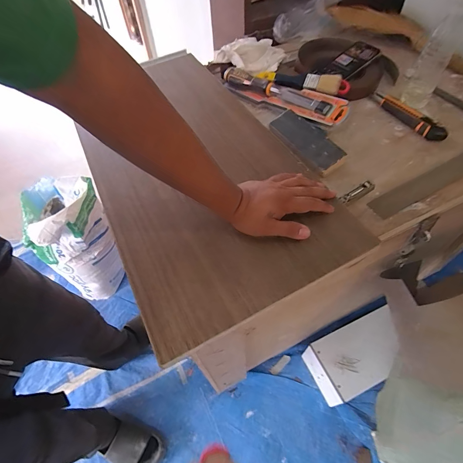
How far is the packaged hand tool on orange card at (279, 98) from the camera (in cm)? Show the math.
Opposite edges: (222, 79), (346, 115)
Actual size ≈ 28.6 cm
Size in the image = √((346 − 222)² + (115 − 79)²) = 129 px
Focal length ≈ 290 px
Depth = focal length × actual size ÷ size in the image = 290 × 28.6 ÷ 129 = 64.3 cm
